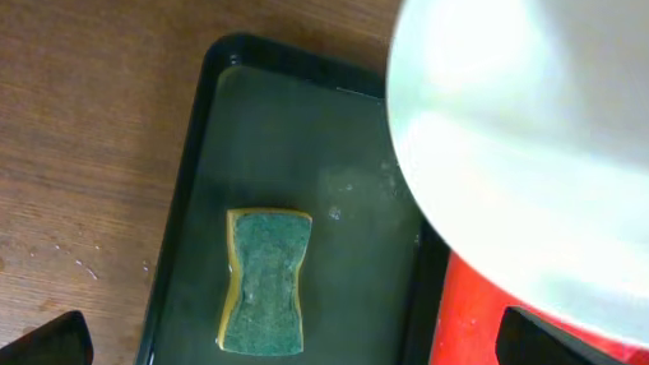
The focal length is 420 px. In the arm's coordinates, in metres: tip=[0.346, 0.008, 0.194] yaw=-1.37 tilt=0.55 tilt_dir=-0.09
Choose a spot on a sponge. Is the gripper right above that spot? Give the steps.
Sponge: at (268, 231)
Going straight down, the gripper lands at: (247, 254)
Error right in the image ≈ 0.013 m
Error up in the image ≈ 0.016 m
Image right, in the arm's axes = (cos(yaw), sin(yaw)) = (cos(-1.37), sin(-1.37)) = (0.199, -0.980)
Image up, in the arm's axes = (-sin(yaw), cos(yaw)) = (0.980, 0.199)
Move = error right × image right + error up × image up = 0.013 × (0.199, -0.980) + 0.016 × (0.980, 0.199) = (0.018, -0.010) m
Goal = tip + move = (0.346, 0.008) + (0.018, -0.010) = (0.364, -0.002) m
Distance to move = √(0.018² + (-0.010)²) = 0.021 m
Lined up (within 0.02 m)? 0.021 ≥ 0.02, so no
